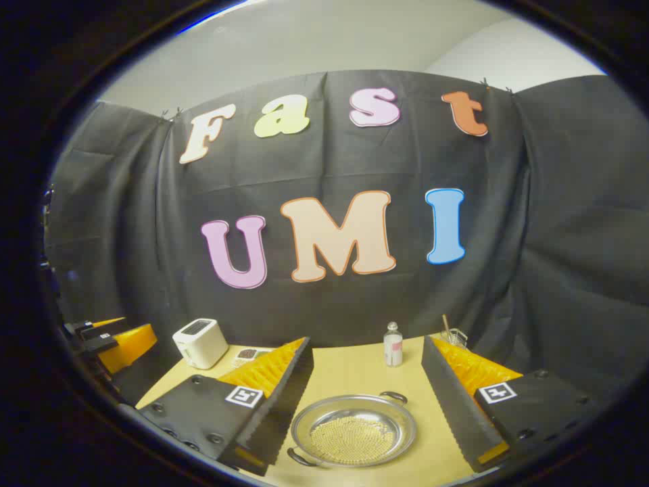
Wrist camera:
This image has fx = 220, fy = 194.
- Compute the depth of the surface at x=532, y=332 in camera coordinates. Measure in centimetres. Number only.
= 53.5
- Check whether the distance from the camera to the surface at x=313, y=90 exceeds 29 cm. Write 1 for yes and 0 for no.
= 1
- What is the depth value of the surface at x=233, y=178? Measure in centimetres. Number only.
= 75.9
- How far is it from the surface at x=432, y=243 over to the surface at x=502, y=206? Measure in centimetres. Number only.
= 37.9
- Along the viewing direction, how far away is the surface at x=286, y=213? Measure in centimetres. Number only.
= 74.9
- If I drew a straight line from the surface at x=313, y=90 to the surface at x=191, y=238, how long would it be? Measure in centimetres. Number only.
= 82.8
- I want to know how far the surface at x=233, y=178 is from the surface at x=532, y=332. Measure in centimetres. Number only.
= 146.5
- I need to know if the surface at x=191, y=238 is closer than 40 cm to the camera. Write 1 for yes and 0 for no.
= 0
